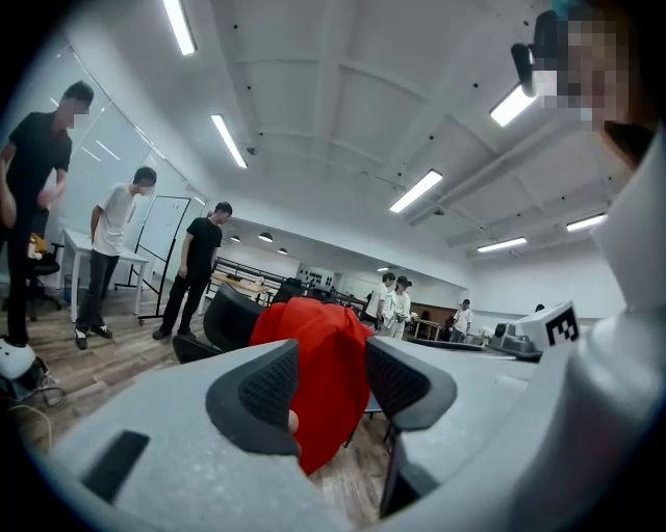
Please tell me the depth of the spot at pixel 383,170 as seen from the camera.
2.97 m
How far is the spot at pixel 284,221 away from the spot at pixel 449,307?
6.07 m
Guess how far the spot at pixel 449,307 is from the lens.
4.78 m
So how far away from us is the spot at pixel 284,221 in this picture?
3.83 m
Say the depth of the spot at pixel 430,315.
5.29 m
